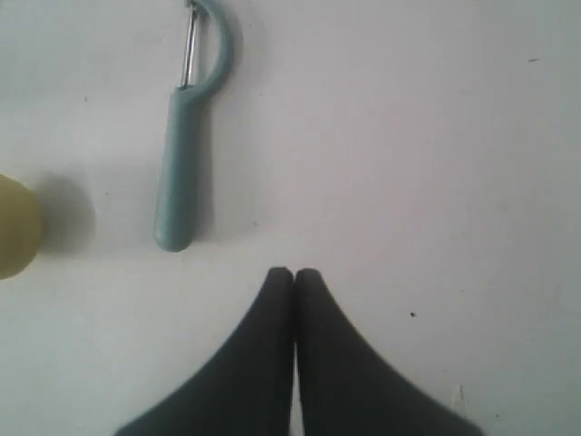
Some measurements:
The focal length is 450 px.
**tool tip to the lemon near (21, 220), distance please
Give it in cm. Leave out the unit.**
20.8

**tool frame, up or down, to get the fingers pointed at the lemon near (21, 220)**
down

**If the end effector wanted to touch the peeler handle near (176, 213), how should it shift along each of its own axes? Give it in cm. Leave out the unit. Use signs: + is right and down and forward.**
[-6.8, 2.9, 14.9]

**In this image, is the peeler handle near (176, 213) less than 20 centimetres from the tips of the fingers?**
Yes

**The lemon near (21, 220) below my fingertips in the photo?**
No

